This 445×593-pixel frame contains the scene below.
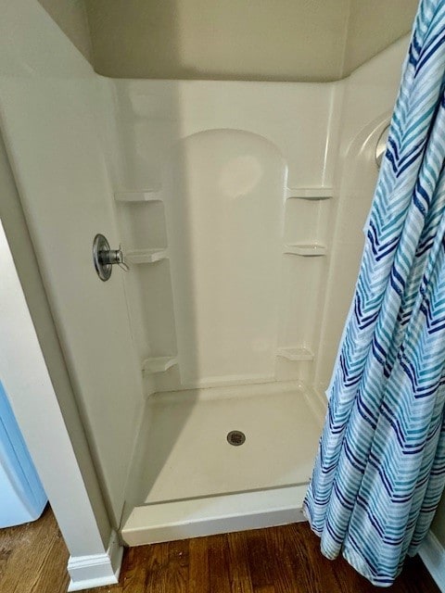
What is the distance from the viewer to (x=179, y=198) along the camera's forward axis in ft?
4.21

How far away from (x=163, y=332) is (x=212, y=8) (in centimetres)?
132

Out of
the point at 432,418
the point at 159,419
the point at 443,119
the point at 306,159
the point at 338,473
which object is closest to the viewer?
the point at 443,119

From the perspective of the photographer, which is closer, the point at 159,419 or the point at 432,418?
the point at 432,418

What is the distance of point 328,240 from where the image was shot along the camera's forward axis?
1.34 meters

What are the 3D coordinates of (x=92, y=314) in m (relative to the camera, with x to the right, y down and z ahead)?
(-0.36, 0.05, 0.83)

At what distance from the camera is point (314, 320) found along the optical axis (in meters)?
1.53

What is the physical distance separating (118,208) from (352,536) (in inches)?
54.1

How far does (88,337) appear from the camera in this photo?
785mm

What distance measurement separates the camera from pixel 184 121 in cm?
115

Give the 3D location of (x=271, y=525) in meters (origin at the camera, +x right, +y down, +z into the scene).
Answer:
(0.17, 0.82, 1.06)

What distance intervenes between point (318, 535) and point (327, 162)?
4.55 ft

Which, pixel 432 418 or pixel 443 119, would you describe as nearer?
pixel 443 119

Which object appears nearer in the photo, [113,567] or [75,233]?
[75,233]

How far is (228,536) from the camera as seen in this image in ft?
3.42

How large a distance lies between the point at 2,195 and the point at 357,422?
85 centimetres

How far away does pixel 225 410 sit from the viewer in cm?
154

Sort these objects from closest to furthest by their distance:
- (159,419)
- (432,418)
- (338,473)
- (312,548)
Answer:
(432,418) → (338,473) → (312,548) → (159,419)

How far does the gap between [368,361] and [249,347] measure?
0.97 m

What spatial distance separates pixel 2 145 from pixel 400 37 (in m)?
1.14

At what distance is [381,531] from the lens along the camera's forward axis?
761mm

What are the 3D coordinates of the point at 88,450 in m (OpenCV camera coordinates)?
(-0.36, 0.41, 0.79)

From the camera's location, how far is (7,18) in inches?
19.7
